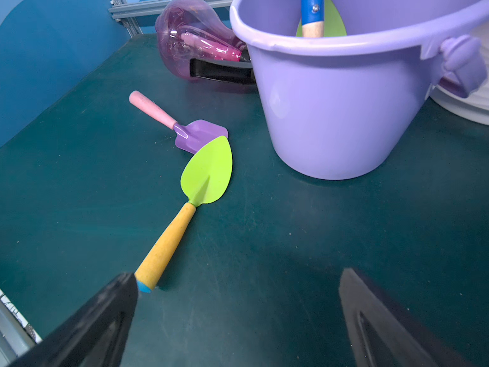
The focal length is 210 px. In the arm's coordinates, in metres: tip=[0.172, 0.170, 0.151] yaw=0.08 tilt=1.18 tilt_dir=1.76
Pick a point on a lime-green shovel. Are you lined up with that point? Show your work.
Lime-green shovel: pixel (206, 174)
Going straight down, the gripper lands at: (270, 330)
Gap right in the image ≈ -0.073 m
Gap up in the image ≈ 0.180 m
Image right, in the arm's axes = (cos(yaw), sin(yaw)) = (cos(0.08), sin(0.08)) = (0.997, 0.080)
Image up, in the arm's axes = (-sin(yaw), cos(yaw)) = (-0.080, 0.997)
Move = gap right × image right + gap up × image up = -0.073 × (0.997, 0.080) + 0.180 × (-0.080, 0.997) = (-0.087, 0.174) m
New position = tip + move = (0.172, 0.170) + (-0.087, 0.174) = (0.085, 0.344) m
Distance to move = √((-0.087)² + 0.174²) = 0.195 m
Lined up (within 0.02 m)? 0.195 ≥ 0.02, so no
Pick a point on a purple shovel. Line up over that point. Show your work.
Purple shovel: pixel (200, 132)
Going straight down, the gripper lands at: (270, 330)
Gap right in the image ≈ -0.091 m
Gap up in the image ≈ 0.268 m
Image right, in the arm's axes = (cos(yaw), sin(yaw)) = (cos(0.08), sin(0.08)) = (0.997, 0.080)
Image up, in the arm's axes = (-sin(yaw), cos(yaw)) = (-0.080, 0.997)
Move = gap right × image right + gap up × image up = -0.091 × (0.997, 0.080) + 0.268 × (-0.080, 0.997) = (-0.112, 0.260) m
New position = tip + move = (0.172, 0.170) + (-0.112, 0.260) = (0.060, 0.430) m
Distance to move = √((-0.112)² + 0.260²) = 0.283 m
Lined up before moving (within 0.02 m)? 0.283 ≥ 0.02, so no
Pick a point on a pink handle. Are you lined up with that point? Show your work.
Pink handle: pixel (139, 99)
Going straight down, the gripper lands at: (270, 330)
Gap right in the image ≈ -0.193 m
Gap up in the image ≈ 0.317 m
Image right, in the arm's axes = (cos(yaw), sin(yaw)) = (cos(0.08), sin(0.08)) = (0.997, 0.080)
Image up, in the arm's axes = (-sin(yaw), cos(yaw)) = (-0.080, 0.997)
Move = gap right × image right + gap up × image up = -0.193 × (0.997, 0.080) + 0.317 × (-0.080, 0.997) = (-0.218, 0.301) m
New position = tip + move = (0.172, 0.170) + (-0.218, 0.301) = (-0.046, 0.471) m
Distance to move = √((-0.218)² + 0.301²) = 0.372 m
Lined up (within 0.02 m)? 0.372 ≥ 0.02, so no
